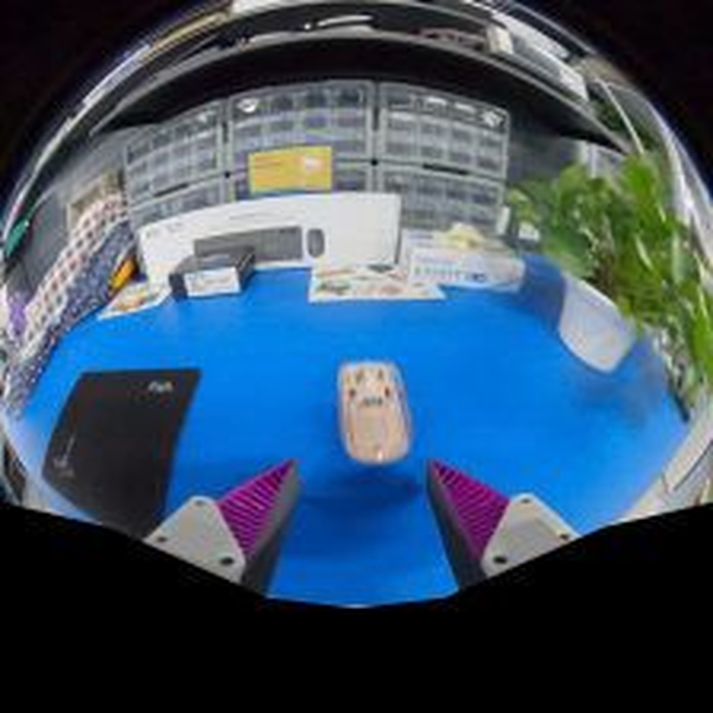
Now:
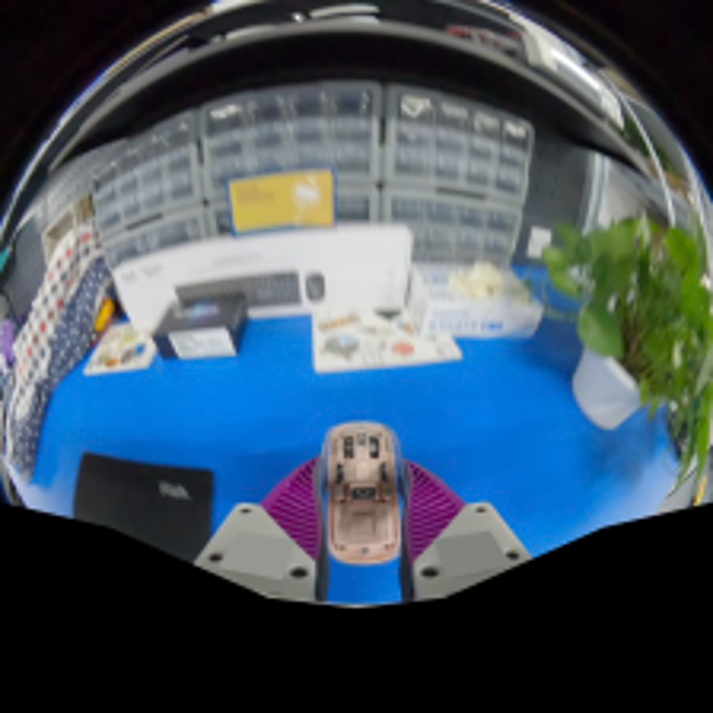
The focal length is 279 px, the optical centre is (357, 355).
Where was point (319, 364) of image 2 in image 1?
[313, 297]
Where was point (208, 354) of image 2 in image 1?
[216, 292]
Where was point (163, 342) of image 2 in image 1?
[177, 281]
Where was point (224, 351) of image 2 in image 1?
[230, 288]
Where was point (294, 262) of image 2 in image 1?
[298, 220]
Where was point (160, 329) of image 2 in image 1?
[176, 271]
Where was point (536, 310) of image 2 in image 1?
[517, 263]
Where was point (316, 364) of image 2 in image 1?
[310, 298]
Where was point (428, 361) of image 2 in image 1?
[413, 300]
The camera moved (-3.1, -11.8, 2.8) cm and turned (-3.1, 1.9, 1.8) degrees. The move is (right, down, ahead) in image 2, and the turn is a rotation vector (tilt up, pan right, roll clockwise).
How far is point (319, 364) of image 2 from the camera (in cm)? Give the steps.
Same point in image 1: (313, 297)
Lens distortion: small
Corrected for the turn = (313, 297) rotated by (3.1, -1.9, -1.8) degrees = (301, 282)
Shift in y = 282 - 364 = -82 px
Pixels from centre = 282 - 355 = -73 px
Depth = (focal length · move down - pixels from centre · move ahead) / shift = (279 · (-11.8) - (-73) · 2.8) / (-82) = (-3292.2 - (-204.4)) / (-82) = -3087.8 / (-82) = 37.7 cm
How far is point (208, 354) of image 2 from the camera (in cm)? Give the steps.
Same point in image 1: (216, 292)
Lens distortion: too large to triangulate
Estimated depth ≈ 37.9 cm
